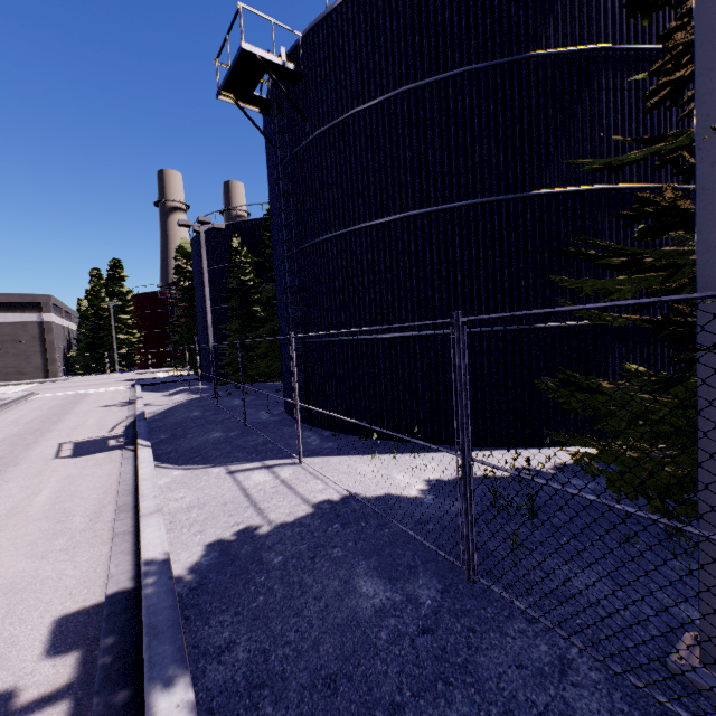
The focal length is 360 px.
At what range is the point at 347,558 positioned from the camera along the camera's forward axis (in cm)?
484

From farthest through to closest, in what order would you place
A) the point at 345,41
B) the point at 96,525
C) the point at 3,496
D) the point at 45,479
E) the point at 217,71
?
the point at 217,71
the point at 345,41
the point at 45,479
the point at 3,496
the point at 96,525

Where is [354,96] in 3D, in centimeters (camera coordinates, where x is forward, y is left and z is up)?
(981, 11, 716)

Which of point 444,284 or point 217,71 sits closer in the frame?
point 444,284

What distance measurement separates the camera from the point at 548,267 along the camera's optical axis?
27.8 ft

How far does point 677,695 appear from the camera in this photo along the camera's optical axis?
2.58m

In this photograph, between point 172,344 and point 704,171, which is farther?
point 172,344

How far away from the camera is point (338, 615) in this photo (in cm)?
392

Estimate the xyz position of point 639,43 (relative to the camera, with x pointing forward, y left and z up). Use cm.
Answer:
(820, -645, 722)

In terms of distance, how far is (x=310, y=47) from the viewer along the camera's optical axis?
35.1 feet

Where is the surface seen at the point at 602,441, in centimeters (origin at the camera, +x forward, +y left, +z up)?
(458, -313, -107)

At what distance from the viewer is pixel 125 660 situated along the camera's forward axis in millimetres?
3482

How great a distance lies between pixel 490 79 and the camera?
8.43 meters

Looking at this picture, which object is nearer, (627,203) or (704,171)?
(704,171)

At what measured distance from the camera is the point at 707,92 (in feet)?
8.68

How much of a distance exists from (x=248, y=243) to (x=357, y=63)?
18.9 metres

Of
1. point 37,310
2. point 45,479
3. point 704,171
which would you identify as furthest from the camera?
point 37,310

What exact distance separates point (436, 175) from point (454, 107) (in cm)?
156

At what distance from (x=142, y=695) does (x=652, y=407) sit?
5.67 metres

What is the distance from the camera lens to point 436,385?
368 inches

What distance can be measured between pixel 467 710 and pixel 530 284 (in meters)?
7.97

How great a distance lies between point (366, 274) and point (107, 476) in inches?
333

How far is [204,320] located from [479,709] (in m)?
30.9
